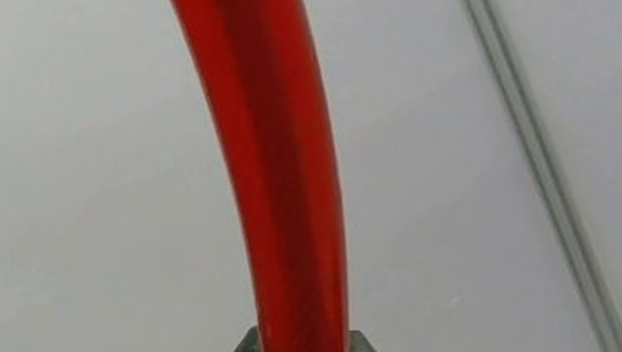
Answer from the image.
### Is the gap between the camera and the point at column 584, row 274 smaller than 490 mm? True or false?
false

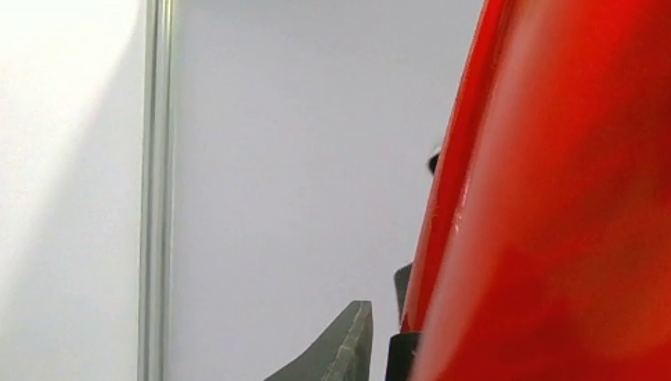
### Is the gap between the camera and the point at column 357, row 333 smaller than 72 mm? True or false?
false

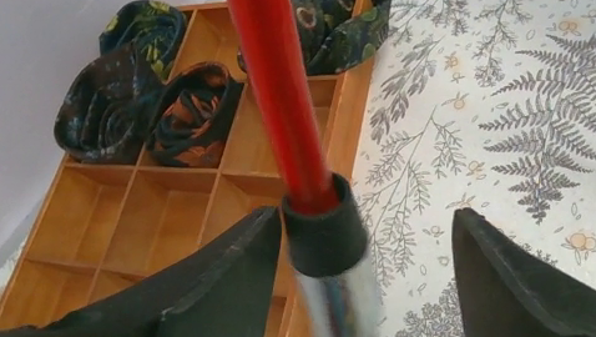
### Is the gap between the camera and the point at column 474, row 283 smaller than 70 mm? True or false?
false

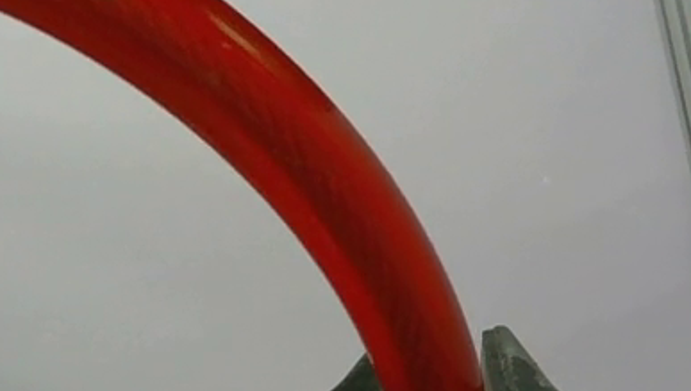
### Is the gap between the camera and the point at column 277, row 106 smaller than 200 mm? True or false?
true

